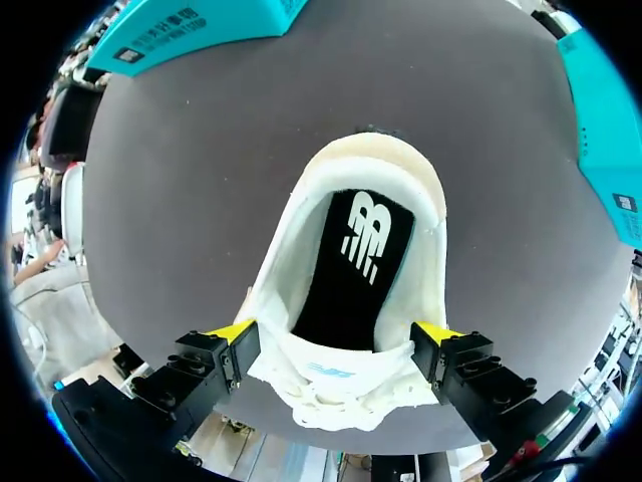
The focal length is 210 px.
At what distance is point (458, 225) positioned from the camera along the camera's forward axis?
0.17m

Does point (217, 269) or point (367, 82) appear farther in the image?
point (217, 269)

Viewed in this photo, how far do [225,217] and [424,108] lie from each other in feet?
0.71

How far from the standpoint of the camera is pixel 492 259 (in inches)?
6.71

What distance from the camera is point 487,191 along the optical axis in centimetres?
15.6

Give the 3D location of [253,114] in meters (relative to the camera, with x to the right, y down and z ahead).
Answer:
(-0.078, -0.126, 0.163)

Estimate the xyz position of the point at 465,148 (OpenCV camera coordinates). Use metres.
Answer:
(0.119, -0.090, 0.149)

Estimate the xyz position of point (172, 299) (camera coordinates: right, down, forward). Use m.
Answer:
(-0.235, 0.076, 0.231)

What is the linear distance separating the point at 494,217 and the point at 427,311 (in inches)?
5.31

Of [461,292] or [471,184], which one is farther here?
[461,292]

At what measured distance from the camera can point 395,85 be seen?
5.62 inches

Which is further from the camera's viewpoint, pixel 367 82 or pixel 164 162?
pixel 164 162

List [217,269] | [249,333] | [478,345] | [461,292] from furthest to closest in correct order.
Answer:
[217,269] > [461,292] > [249,333] > [478,345]

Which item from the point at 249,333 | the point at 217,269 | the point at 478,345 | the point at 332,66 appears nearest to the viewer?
the point at 478,345

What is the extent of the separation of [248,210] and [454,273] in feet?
0.68

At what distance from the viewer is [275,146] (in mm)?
169

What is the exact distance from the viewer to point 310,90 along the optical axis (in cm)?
15.2

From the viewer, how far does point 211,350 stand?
61 millimetres

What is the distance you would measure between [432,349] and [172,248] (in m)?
0.28

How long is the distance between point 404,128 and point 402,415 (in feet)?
1.23

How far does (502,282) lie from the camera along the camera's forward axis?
174mm

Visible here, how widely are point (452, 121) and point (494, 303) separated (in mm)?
195

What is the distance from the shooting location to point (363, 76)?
0.14m
